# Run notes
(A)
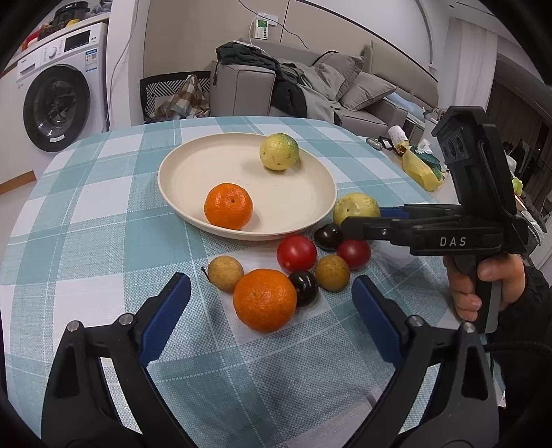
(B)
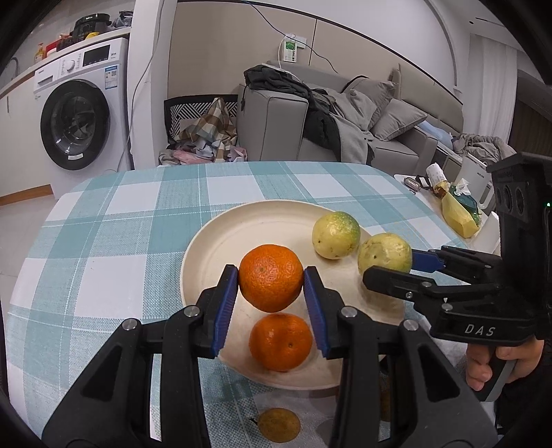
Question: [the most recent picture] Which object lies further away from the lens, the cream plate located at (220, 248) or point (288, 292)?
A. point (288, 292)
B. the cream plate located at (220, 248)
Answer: B

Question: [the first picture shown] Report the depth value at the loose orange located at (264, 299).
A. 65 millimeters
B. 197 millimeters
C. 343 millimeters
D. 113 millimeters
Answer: D

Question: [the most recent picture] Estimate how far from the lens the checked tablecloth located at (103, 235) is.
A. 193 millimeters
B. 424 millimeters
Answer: A

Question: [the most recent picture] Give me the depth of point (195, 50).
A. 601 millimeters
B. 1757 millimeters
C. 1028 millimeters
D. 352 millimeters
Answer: C

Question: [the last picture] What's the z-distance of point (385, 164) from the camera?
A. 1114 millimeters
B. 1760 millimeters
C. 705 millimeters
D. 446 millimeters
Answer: A

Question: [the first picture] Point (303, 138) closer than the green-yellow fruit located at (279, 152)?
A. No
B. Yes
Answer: A

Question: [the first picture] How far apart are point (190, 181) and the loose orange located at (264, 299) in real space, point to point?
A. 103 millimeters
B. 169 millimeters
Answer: B

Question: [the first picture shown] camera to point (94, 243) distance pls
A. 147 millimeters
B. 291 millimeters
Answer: A

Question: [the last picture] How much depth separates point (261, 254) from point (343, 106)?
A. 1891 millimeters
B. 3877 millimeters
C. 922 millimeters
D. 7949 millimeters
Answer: C

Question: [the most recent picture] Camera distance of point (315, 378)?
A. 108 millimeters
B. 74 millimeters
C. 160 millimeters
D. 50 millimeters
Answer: A

